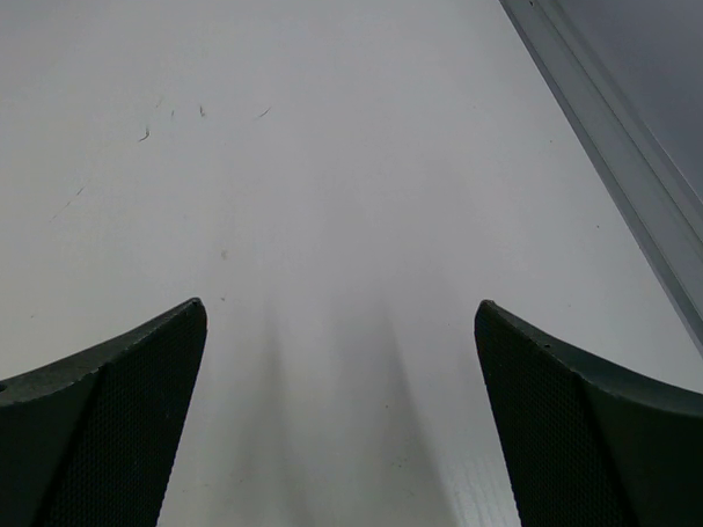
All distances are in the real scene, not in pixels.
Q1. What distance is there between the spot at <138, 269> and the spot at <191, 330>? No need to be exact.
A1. 6 in

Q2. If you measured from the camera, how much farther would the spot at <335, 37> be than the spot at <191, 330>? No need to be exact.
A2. 10 in

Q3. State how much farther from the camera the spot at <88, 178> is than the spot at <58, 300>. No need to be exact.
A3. 2 in

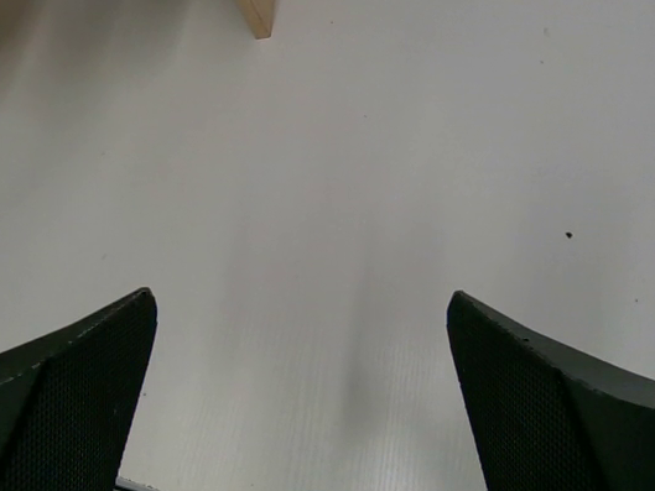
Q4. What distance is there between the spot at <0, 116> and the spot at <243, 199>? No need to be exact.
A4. 13 in

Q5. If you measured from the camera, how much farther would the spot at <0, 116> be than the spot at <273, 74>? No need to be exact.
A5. 3 in

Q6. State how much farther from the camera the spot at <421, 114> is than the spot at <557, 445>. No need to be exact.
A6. 12 in

